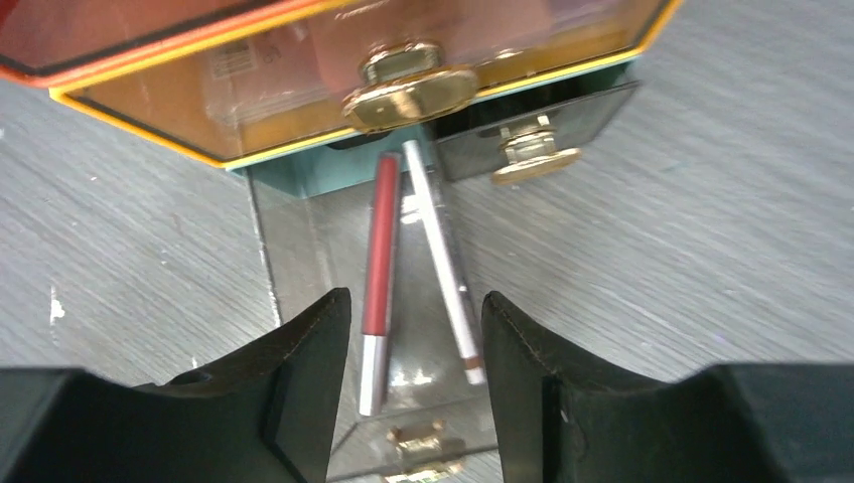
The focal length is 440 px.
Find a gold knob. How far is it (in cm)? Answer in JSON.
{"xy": [419, 90], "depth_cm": 11.6}
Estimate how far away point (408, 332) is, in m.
0.232
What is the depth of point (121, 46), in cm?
9.3
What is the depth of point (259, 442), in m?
0.065
